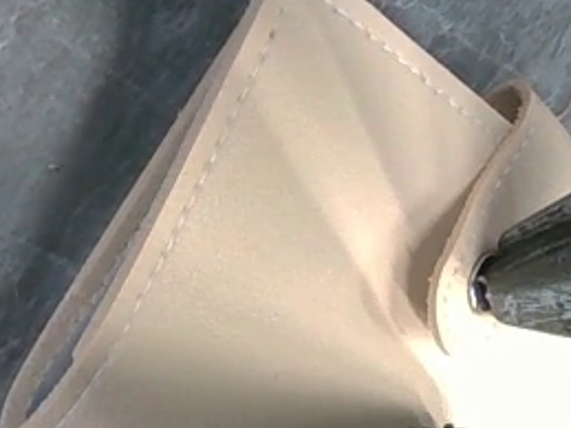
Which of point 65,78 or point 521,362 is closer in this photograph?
point 65,78

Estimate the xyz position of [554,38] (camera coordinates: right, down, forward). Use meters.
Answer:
(0.049, -0.032, 0.158)

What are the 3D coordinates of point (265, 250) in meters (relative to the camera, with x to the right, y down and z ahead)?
(-0.002, 0.005, 0.119)

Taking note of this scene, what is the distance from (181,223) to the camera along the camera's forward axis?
11.3 cm

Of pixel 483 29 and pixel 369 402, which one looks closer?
pixel 369 402

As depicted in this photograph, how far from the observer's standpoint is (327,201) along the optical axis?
0.398 ft

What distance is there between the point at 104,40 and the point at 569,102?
87 millimetres

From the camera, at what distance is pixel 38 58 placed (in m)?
0.121

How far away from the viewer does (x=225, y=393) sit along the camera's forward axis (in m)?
0.120

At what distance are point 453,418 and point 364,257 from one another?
35 millimetres

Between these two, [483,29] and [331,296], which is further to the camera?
[483,29]

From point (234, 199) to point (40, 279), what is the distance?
0.031 meters

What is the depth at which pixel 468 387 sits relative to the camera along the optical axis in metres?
0.140

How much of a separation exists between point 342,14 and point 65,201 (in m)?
0.045

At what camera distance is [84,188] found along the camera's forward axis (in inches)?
4.99

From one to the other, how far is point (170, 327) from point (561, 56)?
91mm

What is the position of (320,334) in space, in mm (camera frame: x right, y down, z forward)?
(5, 17, 125)

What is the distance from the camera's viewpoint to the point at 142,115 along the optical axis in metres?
0.128

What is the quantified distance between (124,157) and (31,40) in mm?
19

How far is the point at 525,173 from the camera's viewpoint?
0.442 feet

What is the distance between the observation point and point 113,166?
0.128m
